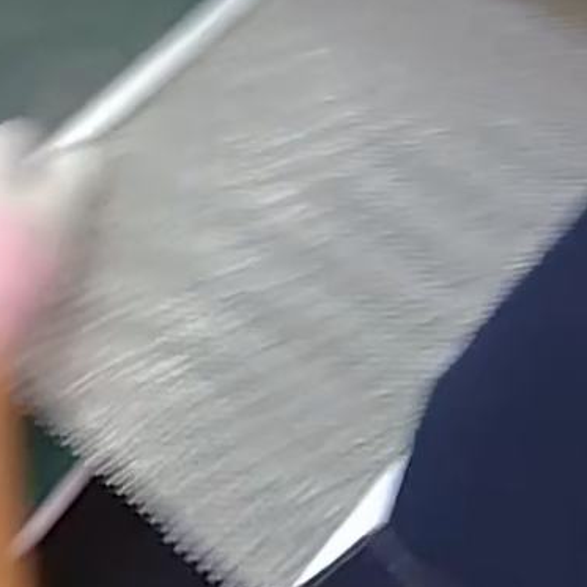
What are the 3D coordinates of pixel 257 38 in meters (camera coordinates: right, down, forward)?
(-0.017, -0.120, 0.477)

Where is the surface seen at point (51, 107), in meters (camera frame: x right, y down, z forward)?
(-0.129, -0.099, 0.536)

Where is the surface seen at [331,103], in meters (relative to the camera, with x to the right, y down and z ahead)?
(0.017, -0.088, 0.467)

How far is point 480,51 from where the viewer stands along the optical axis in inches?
18.67

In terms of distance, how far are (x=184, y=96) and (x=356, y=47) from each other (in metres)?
0.08

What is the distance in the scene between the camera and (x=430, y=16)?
479 millimetres

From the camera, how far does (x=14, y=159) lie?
39.7cm

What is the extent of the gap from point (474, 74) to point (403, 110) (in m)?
0.04

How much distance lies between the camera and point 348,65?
1.562ft

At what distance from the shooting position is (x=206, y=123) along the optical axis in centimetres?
46.5

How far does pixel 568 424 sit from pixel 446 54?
22.5cm

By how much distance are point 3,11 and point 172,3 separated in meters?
0.09

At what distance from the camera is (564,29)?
18.54 inches

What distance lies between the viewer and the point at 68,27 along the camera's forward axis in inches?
20.71

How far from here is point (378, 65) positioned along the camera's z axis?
18.67 inches

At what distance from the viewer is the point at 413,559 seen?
26.2 cm
